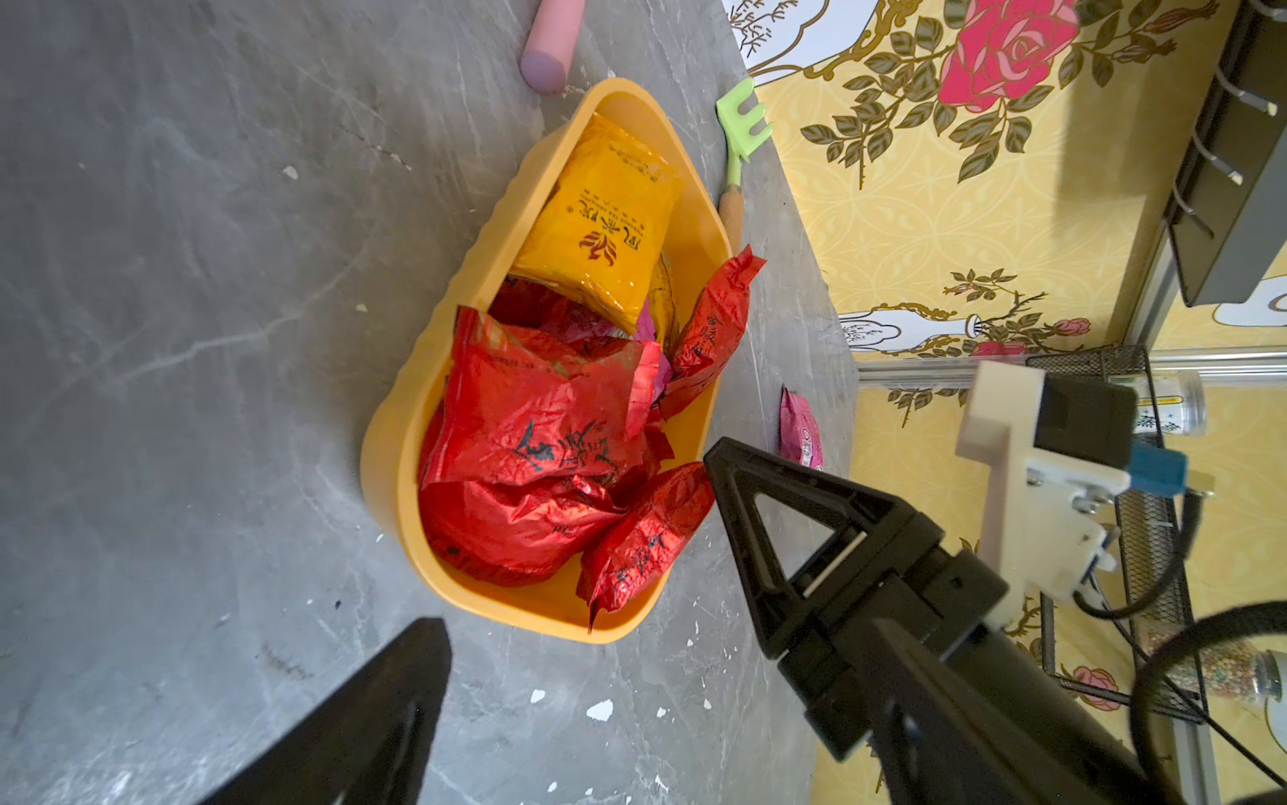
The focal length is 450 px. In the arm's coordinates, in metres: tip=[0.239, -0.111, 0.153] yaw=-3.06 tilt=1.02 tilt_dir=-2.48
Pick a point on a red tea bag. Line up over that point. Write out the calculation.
Red tea bag: at (717, 325)
Where the gripper would land: (438, 562)
Gap right in the image ~ 0.148 m
Gap up in the image ~ 0.087 m
Image right, in the arm's axes = (cos(yaw), sin(yaw)) = (cos(-3.06), sin(-3.06)) = (-0.997, -0.082)
Image up, in the arm's axes = (-sin(yaw), cos(yaw)) = (0.082, -0.997)
Move = gap right * image right + gap up * image up = 0.148 * (-0.997, -0.082) + 0.087 * (0.082, -0.997) = (-0.140, -0.099) m
Goal = tip + move = (0.239, -0.111) + (-0.140, -0.099) = (0.099, -0.210) m
Distance to move = sqrt((-0.140)**2 + (-0.099)**2) = 0.171 m
Lined up already (within 0.02 m)? 0.171 >= 0.02, so no
